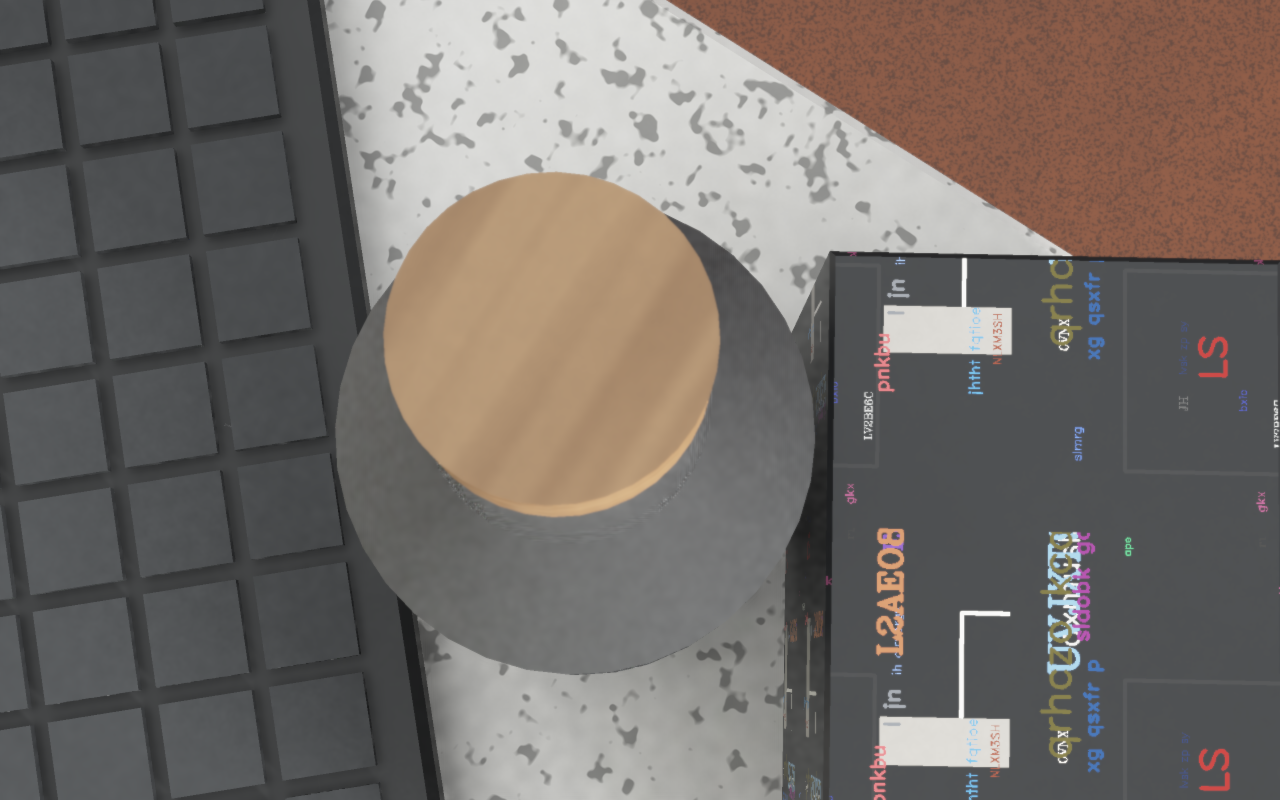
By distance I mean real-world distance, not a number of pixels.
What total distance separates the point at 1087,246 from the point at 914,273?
2.793 feet

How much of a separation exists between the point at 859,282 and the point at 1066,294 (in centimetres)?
2.9

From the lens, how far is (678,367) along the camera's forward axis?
0.23 metres

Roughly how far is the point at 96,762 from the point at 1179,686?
0.612 feet

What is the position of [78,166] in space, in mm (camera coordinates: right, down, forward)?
(-98, -41, 451)

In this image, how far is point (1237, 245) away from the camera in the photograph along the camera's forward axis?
3.926 ft

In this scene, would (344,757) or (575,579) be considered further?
(344,757)

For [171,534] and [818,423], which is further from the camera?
[171,534]

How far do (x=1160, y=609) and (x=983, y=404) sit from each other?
1.48 inches

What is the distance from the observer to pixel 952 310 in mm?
363

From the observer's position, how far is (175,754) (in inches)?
17.24

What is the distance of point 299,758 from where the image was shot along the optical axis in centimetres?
43.8

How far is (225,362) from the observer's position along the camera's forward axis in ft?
1.46

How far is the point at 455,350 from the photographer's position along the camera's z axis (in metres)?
0.23

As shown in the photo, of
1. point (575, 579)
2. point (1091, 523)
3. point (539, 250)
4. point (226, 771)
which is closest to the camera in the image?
point (539, 250)

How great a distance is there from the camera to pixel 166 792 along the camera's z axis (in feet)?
1.44

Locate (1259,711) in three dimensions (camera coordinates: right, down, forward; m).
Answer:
(0.086, 0.043, 0.358)
